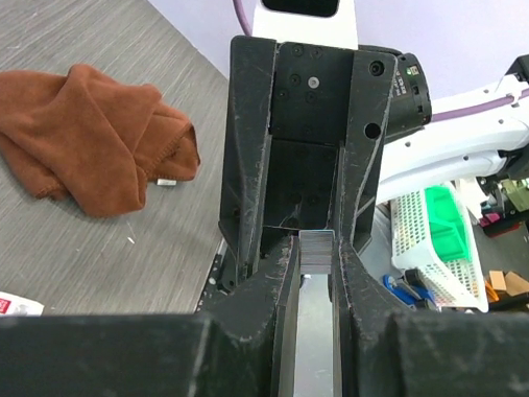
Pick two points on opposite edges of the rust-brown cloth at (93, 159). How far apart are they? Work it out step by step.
Actual span ≈ 14.4 cm
Edge pixels: (85, 65), (99, 216)
Span in the image = √((99 - 85)² + (216 - 65)²) = 152 px
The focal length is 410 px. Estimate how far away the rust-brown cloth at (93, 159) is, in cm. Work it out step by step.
Distance = focal length · actual span / span in the image = 410 · 14.4 / 152 = 38.8 cm
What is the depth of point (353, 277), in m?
0.10
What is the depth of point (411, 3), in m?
0.60
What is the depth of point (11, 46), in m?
0.41
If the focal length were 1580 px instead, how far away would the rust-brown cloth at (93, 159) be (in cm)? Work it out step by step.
Distance = focal length · actual span / span in the image = 1580 · 14.4 / 152 = 149.7 cm
